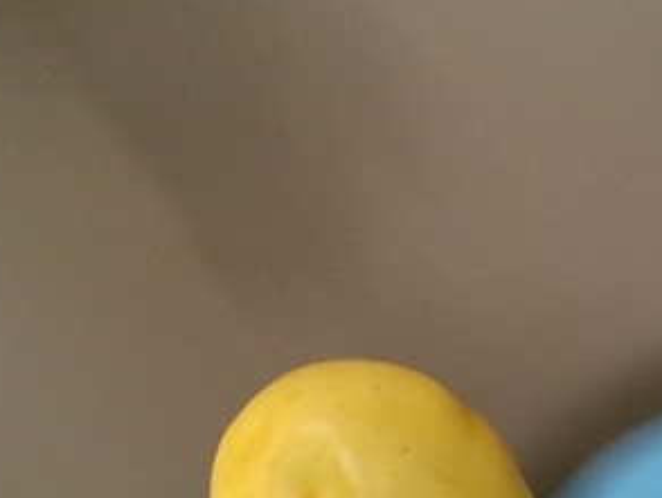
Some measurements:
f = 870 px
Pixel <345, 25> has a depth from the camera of 0.32 meters.
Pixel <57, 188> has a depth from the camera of 0.36 meters.
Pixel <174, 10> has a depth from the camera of 0.34 meters.
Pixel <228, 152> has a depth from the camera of 0.34 meters.
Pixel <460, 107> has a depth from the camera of 0.31 meters.
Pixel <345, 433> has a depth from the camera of 0.14 meters.
